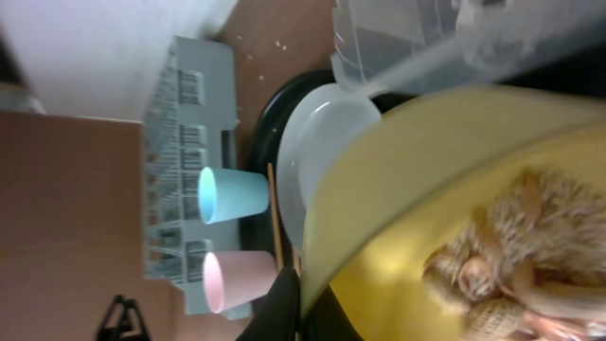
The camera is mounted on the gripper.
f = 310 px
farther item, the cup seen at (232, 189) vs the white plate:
The cup.
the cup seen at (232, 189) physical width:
6.4 centimeters.
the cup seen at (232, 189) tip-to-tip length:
10.3 centimeters.
